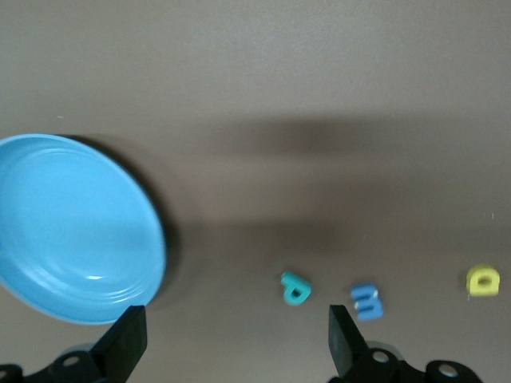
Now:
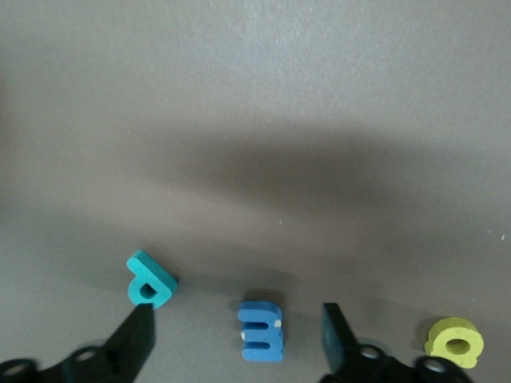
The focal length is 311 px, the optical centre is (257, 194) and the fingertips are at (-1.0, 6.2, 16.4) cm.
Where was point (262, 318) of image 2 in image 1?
[365, 292]
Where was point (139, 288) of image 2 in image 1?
[290, 293]
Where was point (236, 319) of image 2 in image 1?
[350, 297]
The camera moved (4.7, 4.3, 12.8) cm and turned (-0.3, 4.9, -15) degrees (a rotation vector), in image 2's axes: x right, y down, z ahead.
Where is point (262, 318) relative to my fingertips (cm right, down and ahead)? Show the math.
Match in image 1: (365, 292)
Lens distortion: small
With the camera's turn undone = (365, 292) rotated by (0.3, -4.9, 15) degrees = (308, 309)
Parallax in x = 308 - 262 = 46 px
Pixels from centre = 308 - 257 = 51 px
Depth = (focal length * move right - pixels from centre * move ahead) / parallax = (311 * 4.7 - 51 * 12.8) / 46 = (1461.7 - 652.8) / 46 = 808.9 / 46 = 17.6 cm
Right of the camera = (x - centre x) * depth / focal length = (262 - 257) * 17.6 / 311 = 0.3 cm
Down from the camera = (y - centre y) * depth / focal length = (318 - 194) * 17.6 / 311 = 7.0 cm
From the fingertips = (right, down, depth) - fingertips = (0.3, 7.0, 17.6) - (-1.0, 6.2, 16.4) = (1.3, 0.8, 1.2) cm
Would closing now pinch that exact spot? maybe
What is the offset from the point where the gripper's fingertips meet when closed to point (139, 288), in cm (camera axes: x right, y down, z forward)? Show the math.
Match in image 1: (290, 293)
Lens distortion: small
With the camera's turn undone = (290, 293) rotated by (0.3, -4.9, 15) degrees = (237, 293)
Parallax in x = 237 - 139 = 98 px
Pixels from centre = 237 - 257 = -20 px
Depth = (focal length * move right - pixels from centre * move ahead) / parallax = (311 * 4.7 - (-20) * 12.8) / 98 = (1461.7 - (-256)) / 98 = 1717.7 / 98 = 17.5 cm
Right of the camera = (x - centre x) * depth / focal length = (139 - 257) * 17.5 / 311 = -6.6 cm
Down from the camera = (y - centre y) * depth / focal length = (288 - 194) * 17.5 / 311 = 5.3 cm
From the fingertips = (right, down, depth) - fingertips = (-6.6, 5.3, 17.5) - (-1.0, 6.2, 16.4) = (-5.6, -0.9, 1.1) cm
Would closing now pinch that exact spot? no
